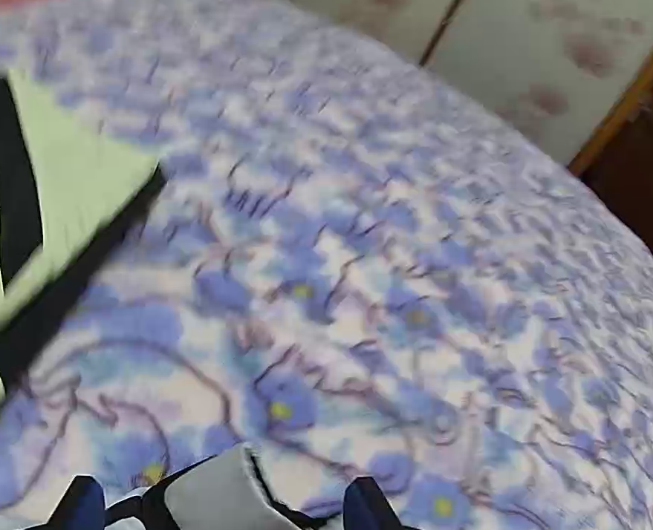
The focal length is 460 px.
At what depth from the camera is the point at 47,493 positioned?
159 millimetres

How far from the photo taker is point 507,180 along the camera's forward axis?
0.772m

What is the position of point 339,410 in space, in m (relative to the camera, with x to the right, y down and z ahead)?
(0.010, 0.086, 0.264)

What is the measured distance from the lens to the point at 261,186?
40.4 centimetres

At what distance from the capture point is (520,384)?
1.223ft

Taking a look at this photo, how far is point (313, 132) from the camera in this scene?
1.787 feet

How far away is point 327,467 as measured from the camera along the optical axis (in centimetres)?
23.5

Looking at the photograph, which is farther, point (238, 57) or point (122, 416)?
point (238, 57)

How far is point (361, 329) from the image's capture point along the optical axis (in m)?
0.321

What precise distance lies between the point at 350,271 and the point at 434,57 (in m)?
1.576

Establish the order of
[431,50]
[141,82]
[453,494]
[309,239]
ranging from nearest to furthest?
1. [453,494]
2. [309,239]
3. [141,82]
4. [431,50]

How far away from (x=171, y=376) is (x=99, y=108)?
32.3cm

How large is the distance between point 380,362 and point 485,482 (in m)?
0.111

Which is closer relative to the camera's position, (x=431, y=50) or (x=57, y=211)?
(x=57, y=211)

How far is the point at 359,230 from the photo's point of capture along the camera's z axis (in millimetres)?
410

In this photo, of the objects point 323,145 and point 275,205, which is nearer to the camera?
point 275,205

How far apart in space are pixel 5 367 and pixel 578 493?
0.419 m

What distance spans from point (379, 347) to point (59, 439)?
0.216 meters

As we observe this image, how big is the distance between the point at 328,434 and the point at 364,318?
10.3 cm

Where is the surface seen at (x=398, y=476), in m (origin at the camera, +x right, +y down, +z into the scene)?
(0.047, 0.122, 0.250)

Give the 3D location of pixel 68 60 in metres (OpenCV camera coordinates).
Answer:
(-0.298, -0.281, 0.474)

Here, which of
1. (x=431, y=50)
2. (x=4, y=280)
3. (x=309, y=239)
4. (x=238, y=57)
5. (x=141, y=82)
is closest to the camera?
(x=4, y=280)

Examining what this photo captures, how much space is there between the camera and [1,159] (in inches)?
9.79
